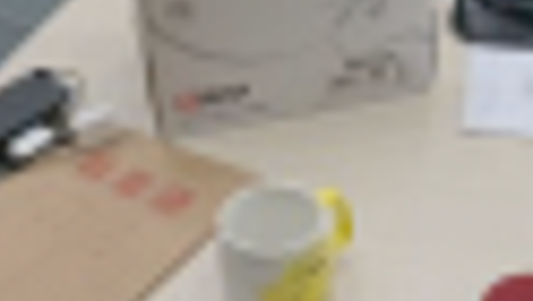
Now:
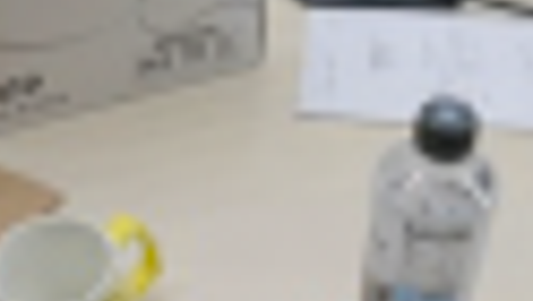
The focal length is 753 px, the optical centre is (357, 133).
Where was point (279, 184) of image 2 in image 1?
[446, 182]
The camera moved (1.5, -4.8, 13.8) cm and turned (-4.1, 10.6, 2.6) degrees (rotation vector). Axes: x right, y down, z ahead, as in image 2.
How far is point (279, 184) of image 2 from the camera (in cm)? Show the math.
Same point in image 1: (446, 182)
Lens distortion: small
With the camera's turn undone = (446, 182) rotated by (4.1, -10.6, -2.6) degrees = (307, 127)
Shift in y = 127 - 184 = -57 px
Pixels from centre = 127 - 133 = -6 px
Depth = (focal length * move down - pixels from centre * move ahead) / shift = (753 * (-4.8) - (-6) * 13.8) / (-57) = (-3614.4 - (-82.8)) / (-57) = -3531.6 / (-57) = 62.0 cm
